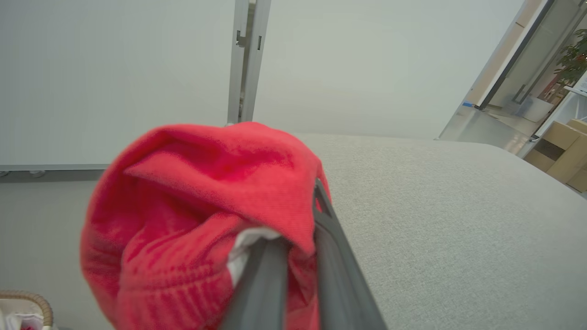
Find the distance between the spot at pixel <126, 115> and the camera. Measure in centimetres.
approx. 61.5 centimetres
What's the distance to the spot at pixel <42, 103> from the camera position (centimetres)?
approx. 53.1 centimetres
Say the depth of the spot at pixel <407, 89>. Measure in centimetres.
approx. 86.9 centimetres
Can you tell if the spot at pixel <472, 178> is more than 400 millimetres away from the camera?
yes
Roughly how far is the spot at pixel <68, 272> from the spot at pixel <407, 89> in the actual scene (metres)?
approx. 1.155 metres
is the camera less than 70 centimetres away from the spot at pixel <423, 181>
yes
